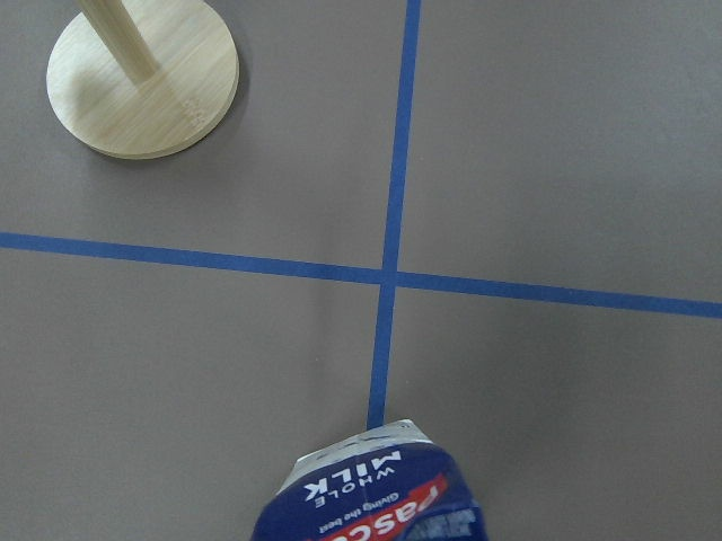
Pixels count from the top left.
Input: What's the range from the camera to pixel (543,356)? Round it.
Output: ~33 cm
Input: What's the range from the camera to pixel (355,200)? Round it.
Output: ~35 cm
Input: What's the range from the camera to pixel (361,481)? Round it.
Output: ~18 cm
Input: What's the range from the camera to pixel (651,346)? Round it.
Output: ~33 cm
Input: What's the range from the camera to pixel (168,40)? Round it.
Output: ~36 cm
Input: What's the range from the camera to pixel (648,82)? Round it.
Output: ~37 cm
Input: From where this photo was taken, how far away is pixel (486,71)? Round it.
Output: ~37 cm
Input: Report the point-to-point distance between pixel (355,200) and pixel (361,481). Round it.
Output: ~20 cm
